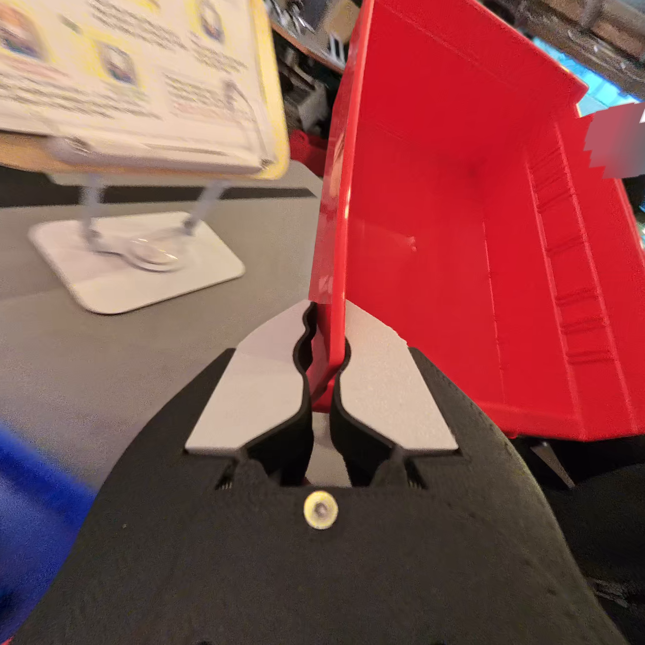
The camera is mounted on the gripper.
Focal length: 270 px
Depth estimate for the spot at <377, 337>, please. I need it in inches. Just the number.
3.9
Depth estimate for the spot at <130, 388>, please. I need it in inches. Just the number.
11.1
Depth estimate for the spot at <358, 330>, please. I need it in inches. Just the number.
4.0
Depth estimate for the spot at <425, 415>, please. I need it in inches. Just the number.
2.8
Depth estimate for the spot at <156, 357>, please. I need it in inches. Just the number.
12.4
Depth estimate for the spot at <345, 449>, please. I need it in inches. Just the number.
3.0
